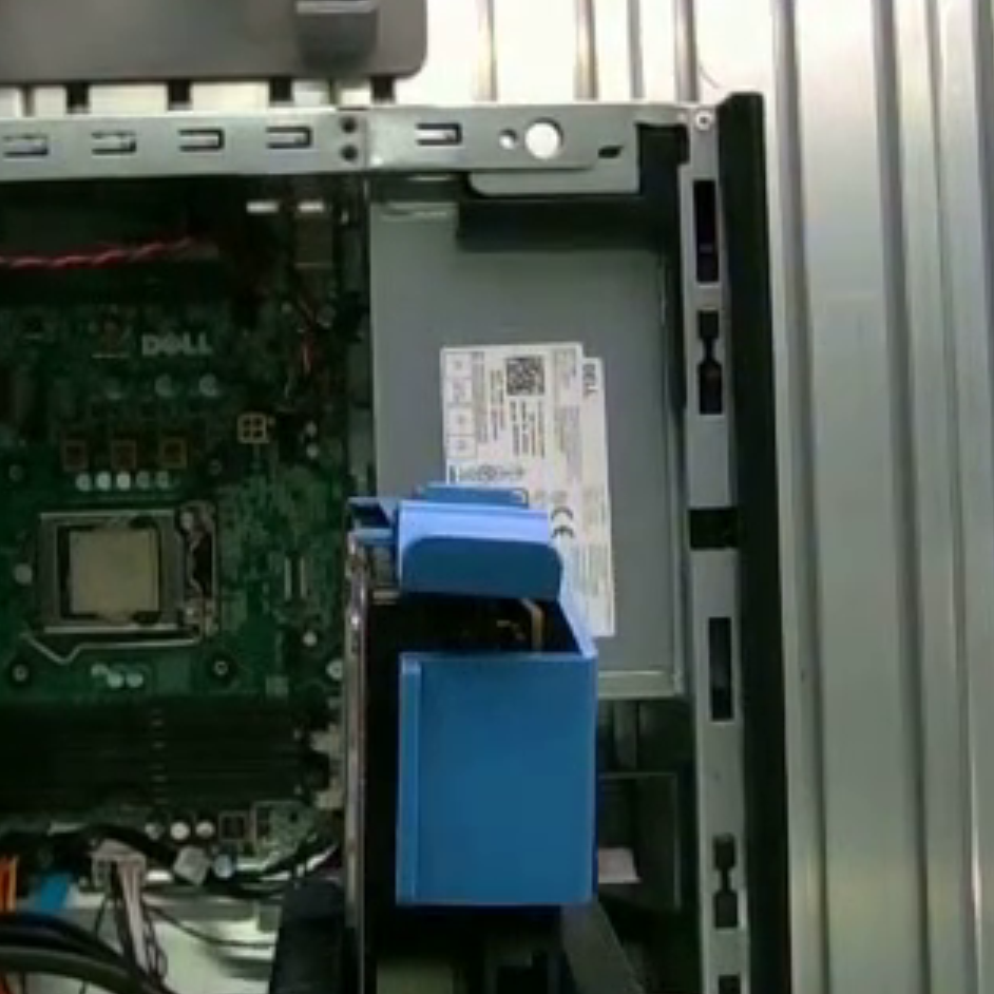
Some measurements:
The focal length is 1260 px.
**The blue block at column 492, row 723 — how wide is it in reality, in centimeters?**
About 2.0 centimeters.

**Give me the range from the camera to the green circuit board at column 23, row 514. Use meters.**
About 0.465 meters.

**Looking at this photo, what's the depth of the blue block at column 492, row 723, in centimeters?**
About 12.5 centimeters.

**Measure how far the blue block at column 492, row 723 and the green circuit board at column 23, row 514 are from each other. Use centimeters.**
About 36.8 centimeters.

